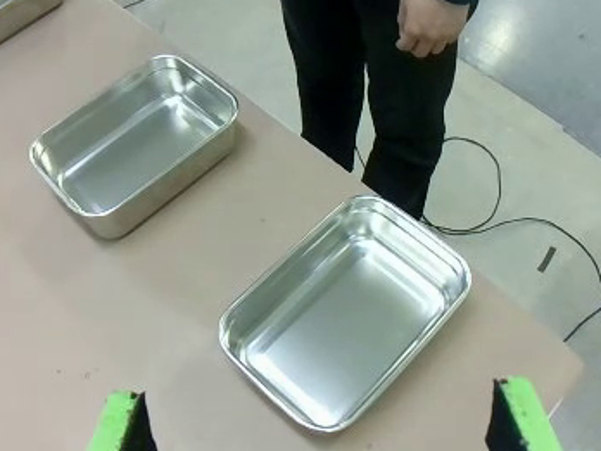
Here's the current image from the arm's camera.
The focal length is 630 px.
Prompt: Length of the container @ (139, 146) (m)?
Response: Maybe 0.191 metres.

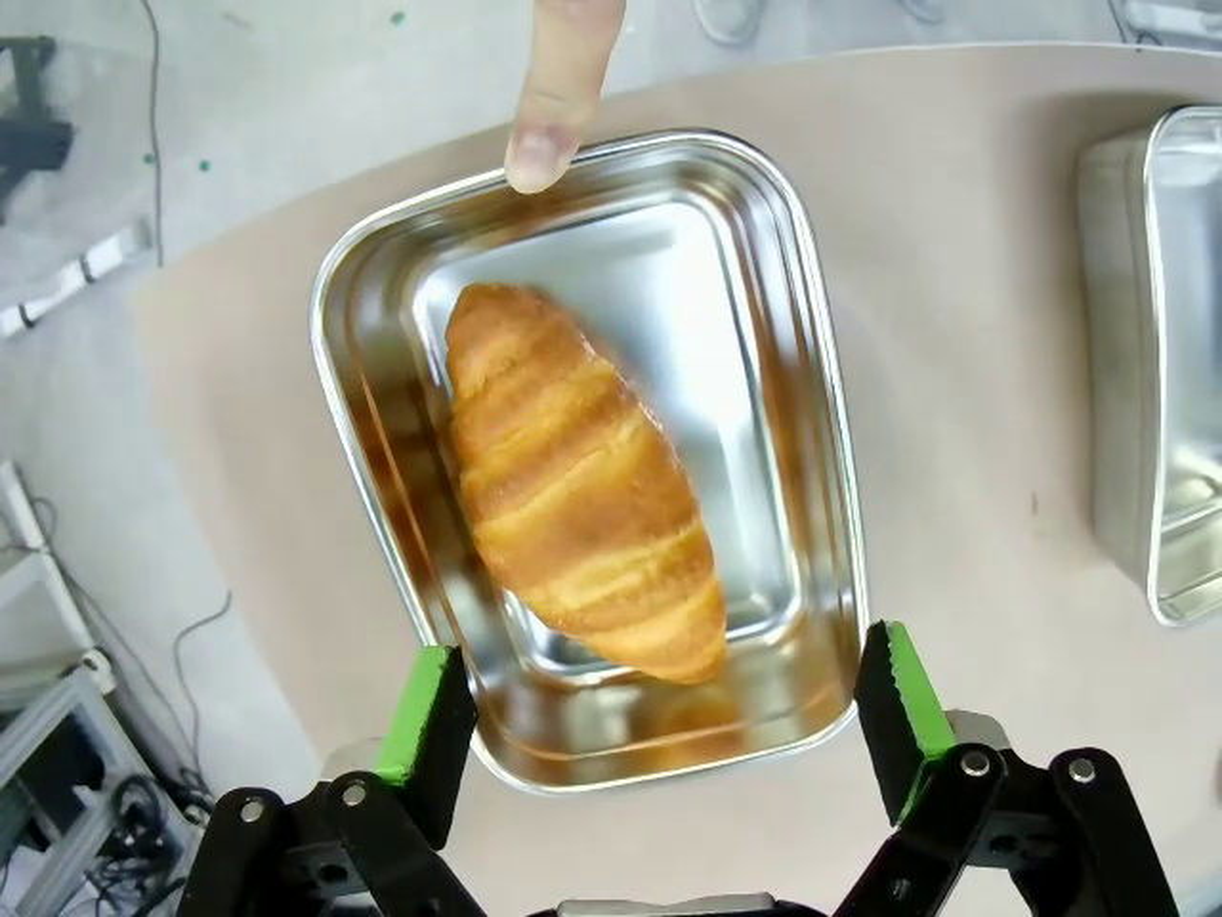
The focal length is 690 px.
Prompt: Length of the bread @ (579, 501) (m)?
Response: Maybe 0.121 metres.

